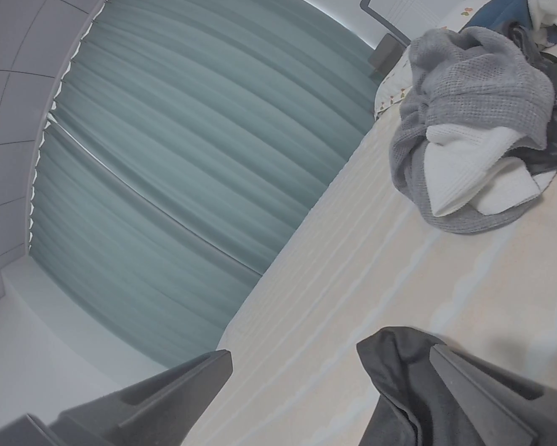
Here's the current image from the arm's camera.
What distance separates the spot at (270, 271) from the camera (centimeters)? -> 106.5 cm
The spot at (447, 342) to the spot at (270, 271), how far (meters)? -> 0.977 m
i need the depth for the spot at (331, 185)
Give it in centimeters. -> 101.5 cm
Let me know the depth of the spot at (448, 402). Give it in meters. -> 0.079 m
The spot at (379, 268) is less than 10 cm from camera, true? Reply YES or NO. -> NO
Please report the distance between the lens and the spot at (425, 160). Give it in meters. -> 0.177 m
